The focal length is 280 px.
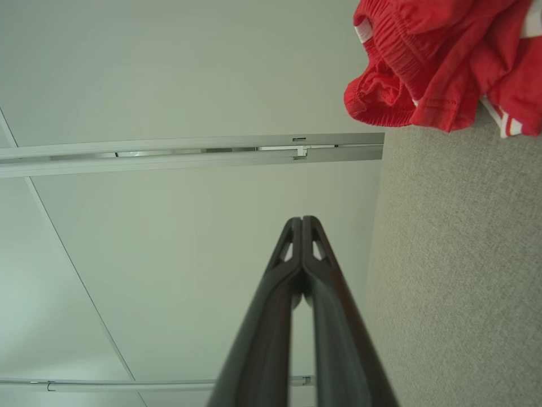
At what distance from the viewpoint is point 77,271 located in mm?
858

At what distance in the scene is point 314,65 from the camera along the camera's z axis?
1.969ft

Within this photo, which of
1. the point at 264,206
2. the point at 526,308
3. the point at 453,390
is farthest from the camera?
the point at 264,206

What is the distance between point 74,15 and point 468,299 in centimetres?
79.4

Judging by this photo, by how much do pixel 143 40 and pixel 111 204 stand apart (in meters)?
0.417

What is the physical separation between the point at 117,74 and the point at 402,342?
723 mm

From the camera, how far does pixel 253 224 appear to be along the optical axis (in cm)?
78.2

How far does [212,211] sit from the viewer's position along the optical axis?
2.520ft

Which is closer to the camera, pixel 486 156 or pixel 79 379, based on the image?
pixel 486 156

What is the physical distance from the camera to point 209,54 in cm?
59.4

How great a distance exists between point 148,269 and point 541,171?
0.910 m

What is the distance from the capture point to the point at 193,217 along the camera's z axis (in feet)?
2.553

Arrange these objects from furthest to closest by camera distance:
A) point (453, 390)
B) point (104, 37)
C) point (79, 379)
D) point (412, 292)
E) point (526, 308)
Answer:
point (79, 379)
point (104, 37)
point (412, 292)
point (453, 390)
point (526, 308)

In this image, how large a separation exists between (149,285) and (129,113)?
20.26 inches

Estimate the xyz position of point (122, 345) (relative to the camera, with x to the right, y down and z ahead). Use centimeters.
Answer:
(-51.8, 49.6, 99.3)

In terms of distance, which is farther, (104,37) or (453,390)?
(104,37)

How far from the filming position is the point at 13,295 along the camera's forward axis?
0.904 metres

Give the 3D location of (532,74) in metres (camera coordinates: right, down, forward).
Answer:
(0.130, -0.064, 0.122)

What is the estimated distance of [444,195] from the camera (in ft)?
0.691

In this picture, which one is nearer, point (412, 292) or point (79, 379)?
point (412, 292)

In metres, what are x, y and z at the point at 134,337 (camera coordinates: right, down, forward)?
(-0.467, 0.458, 0.975)

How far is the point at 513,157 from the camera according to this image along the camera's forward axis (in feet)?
0.479

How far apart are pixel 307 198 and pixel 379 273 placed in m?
0.393
